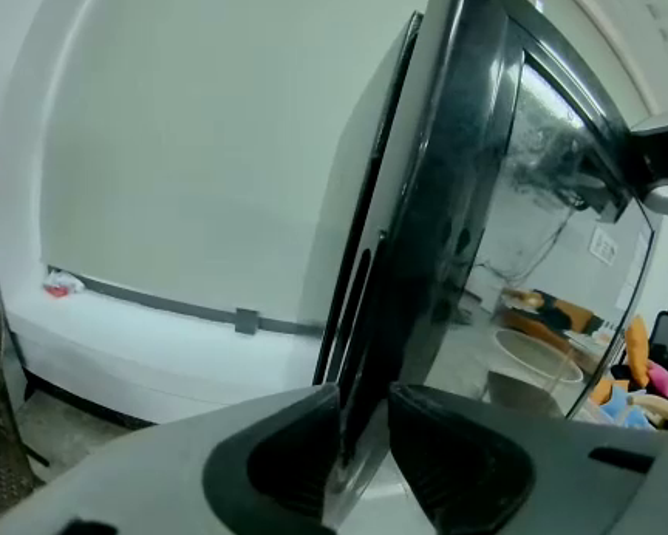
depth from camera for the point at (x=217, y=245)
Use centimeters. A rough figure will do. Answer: 74 cm
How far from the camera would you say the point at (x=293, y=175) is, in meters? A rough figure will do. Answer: 0.69 m
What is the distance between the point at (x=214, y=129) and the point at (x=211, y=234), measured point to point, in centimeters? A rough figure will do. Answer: 32 cm
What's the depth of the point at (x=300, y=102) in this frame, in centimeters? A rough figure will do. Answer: 61 cm
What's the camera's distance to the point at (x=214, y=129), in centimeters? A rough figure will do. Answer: 61 cm
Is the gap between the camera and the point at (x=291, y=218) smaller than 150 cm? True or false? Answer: True
